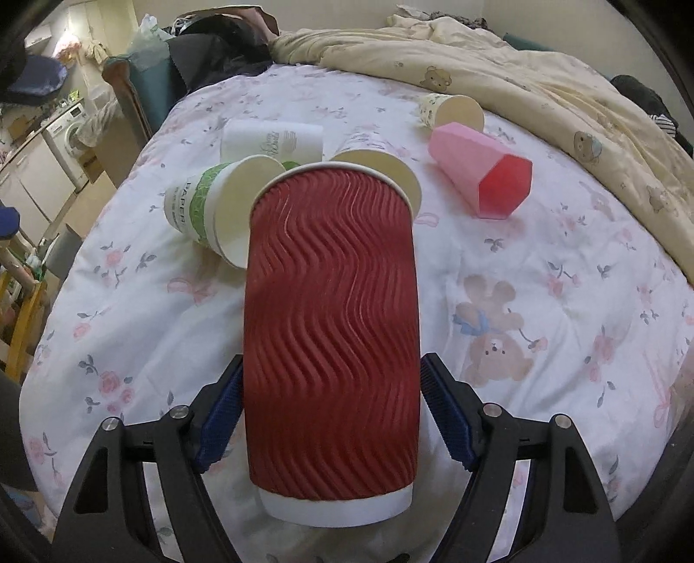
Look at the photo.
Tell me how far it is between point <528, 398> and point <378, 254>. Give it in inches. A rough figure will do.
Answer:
5
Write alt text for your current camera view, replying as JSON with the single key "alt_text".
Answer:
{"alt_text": "Black gripper fingers on either side of a red ribbed paper cup, with other paper cups and a pink cup scattered on a floral bed sheet."}
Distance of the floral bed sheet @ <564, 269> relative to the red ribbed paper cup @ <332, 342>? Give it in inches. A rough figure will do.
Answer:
8
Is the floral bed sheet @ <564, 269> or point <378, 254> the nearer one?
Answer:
point <378, 254>
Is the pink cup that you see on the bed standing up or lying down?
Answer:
Lying on its side
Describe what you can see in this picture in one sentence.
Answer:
A black gripper is around a red wavy-ribbed paper cup above a bed with a floral, teddy-bear-print sheet, with several other cups lying behind it and a cream bear-print cover along the far side.
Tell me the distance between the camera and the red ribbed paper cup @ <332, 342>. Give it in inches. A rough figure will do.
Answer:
3
